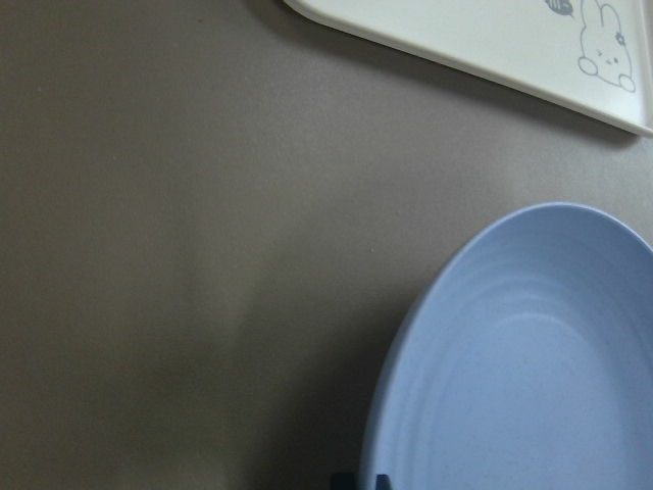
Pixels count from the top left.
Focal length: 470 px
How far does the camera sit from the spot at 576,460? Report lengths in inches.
8.8 in.
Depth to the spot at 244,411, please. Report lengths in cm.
17.4 cm.
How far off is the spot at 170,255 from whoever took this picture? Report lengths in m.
0.171 m.
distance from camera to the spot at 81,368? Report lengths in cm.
15.3 cm.
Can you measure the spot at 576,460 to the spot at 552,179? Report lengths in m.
0.150 m.
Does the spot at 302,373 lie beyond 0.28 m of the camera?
Nope.
